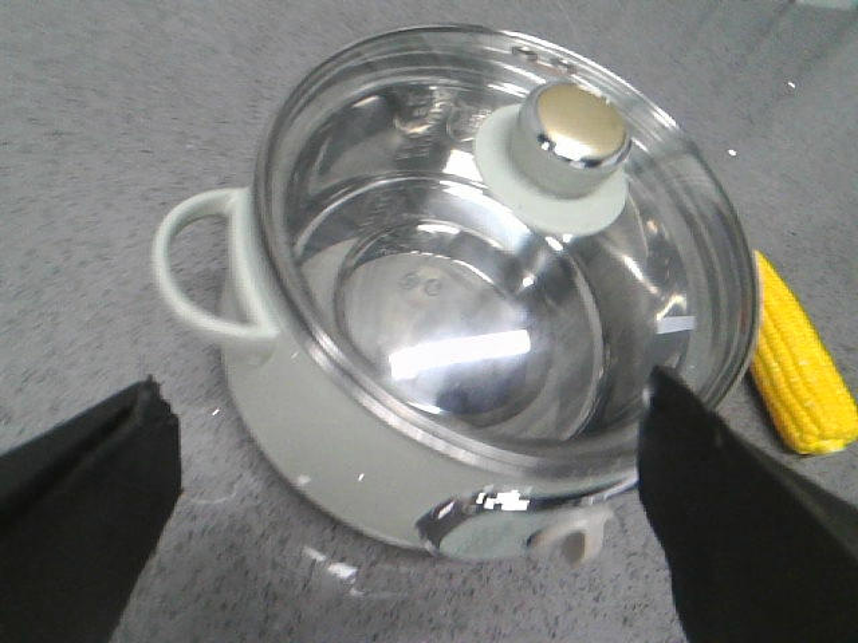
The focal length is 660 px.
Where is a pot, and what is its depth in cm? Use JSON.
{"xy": [477, 233], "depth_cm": 41.0}
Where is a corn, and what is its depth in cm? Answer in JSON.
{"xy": [809, 401], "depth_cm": 44.4}
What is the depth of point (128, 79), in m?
0.461
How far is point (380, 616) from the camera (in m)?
0.326
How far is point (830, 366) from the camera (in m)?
0.457
